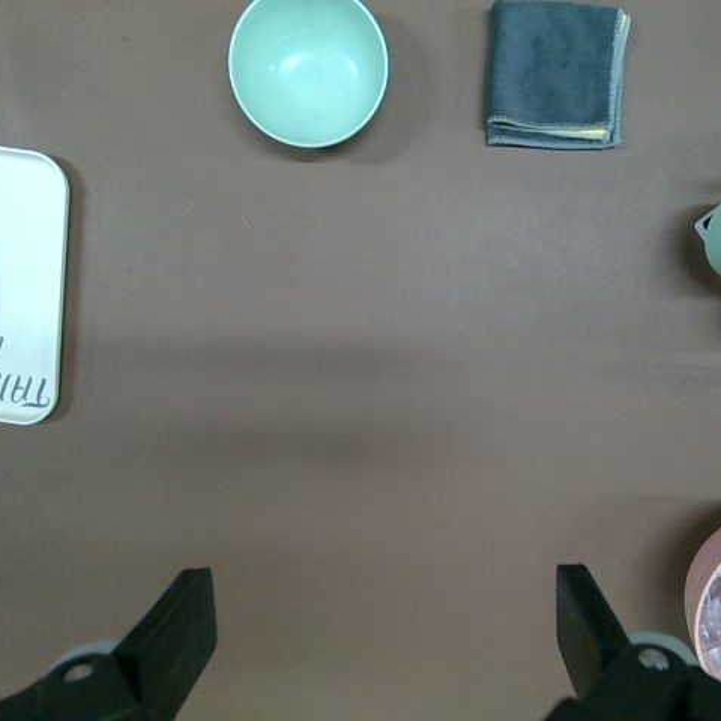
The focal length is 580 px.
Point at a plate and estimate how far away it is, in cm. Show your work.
Position in the image: (3, 194)
Edge pixels: (5, 147), (5, 421)
Size in the image = 421 - 147 = 274 px
Actual size ≈ 26.7 cm
Depth = focal length × actual size / size in the image = 580 × 26.7 / 274 = 56.5 cm
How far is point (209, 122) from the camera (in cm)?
54.7
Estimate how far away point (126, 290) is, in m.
0.568
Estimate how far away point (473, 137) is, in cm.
54.4
